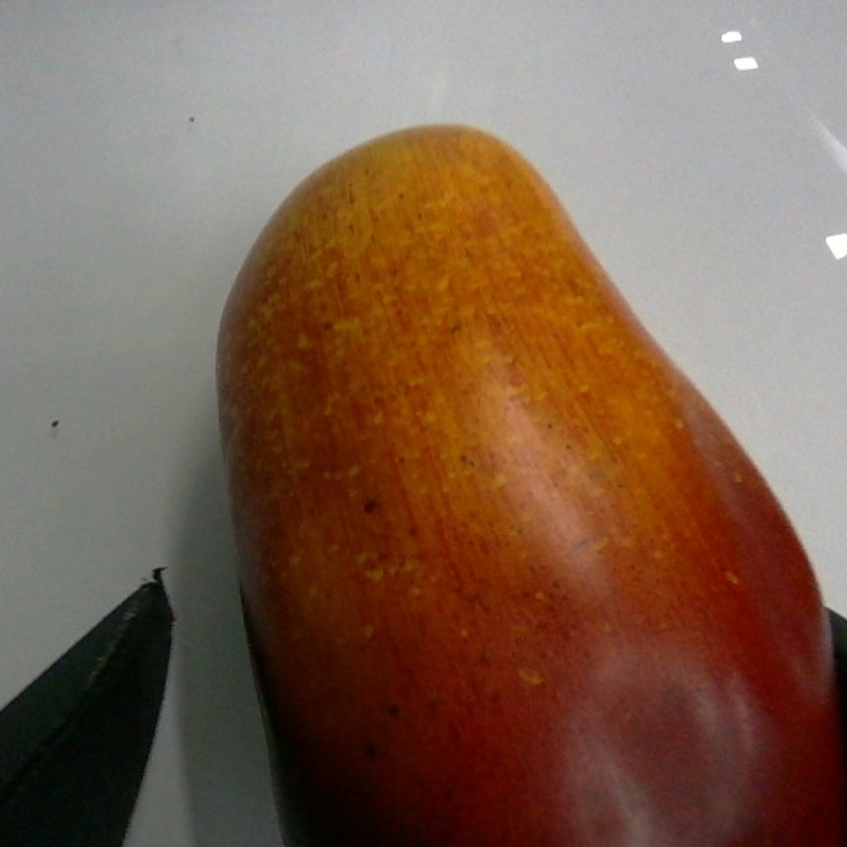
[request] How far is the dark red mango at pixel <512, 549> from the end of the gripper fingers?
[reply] Around 0.041 meters, I'd say.
